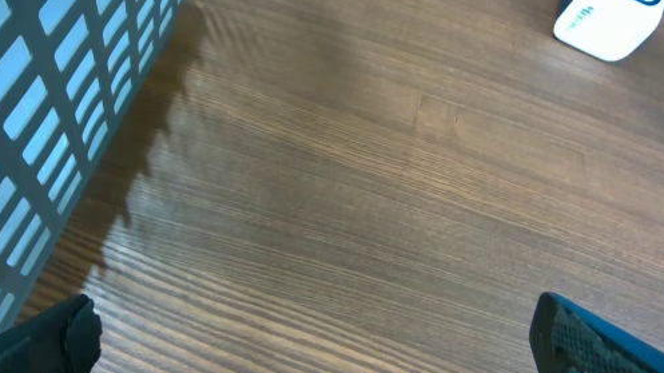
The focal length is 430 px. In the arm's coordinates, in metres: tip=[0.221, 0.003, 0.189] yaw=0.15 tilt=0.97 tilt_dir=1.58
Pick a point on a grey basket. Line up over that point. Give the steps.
Grey basket: pixel (35, 4)
Spot straight below the gripper: (246, 368)
Offset right in the picture ≈ -0.094 m
Offset up in the picture ≈ 0.104 m
Picture right, in the arm's axes = (cos(yaw), sin(yaw)) = (cos(0.15), sin(0.15)) = (0.989, 0.149)
Picture up, in the arm's axes = (-sin(yaw), cos(yaw)) = (-0.149, 0.989)
Move = offset right × picture right + offset up × picture up = -0.094 × (0.989, 0.149) + 0.104 × (-0.149, 0.989) = (-0.108, 0.089) m
Target = tip + move = (0.221, 0.003) + (-0.108, 0.089) = (0.113, 0.092) m
Distance to move = √((-0.108)² + 0.089²) = 0.140 m
Lined up before moving (within 0.02 m)? 0.140 ≥ 0.02, so no
